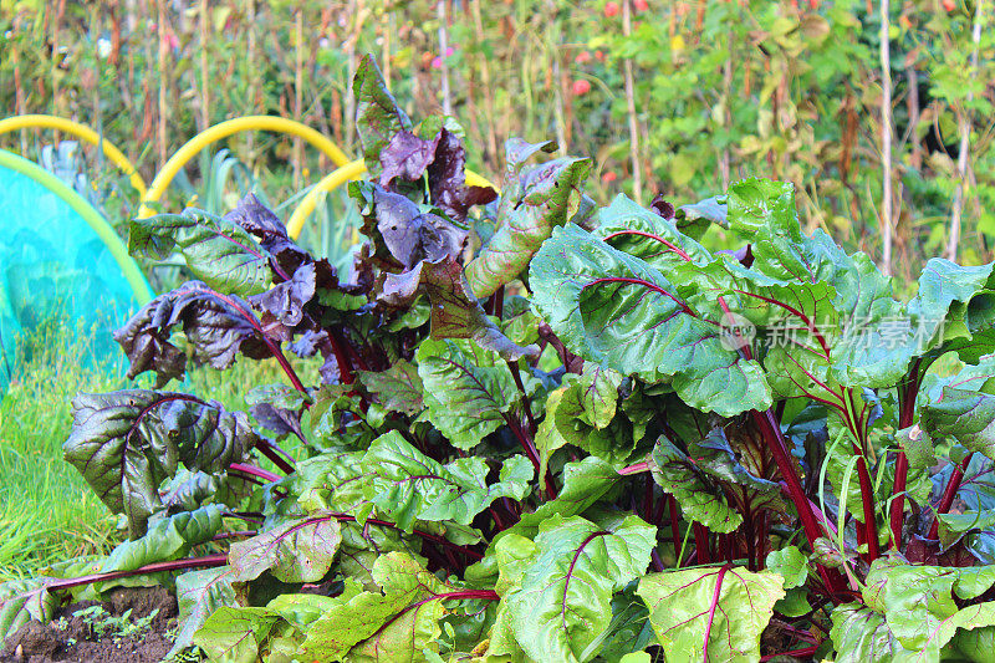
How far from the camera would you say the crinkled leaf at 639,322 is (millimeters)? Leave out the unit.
1027
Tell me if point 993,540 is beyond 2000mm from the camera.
No
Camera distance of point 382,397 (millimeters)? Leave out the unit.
1199
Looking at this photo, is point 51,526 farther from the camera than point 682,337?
Yes
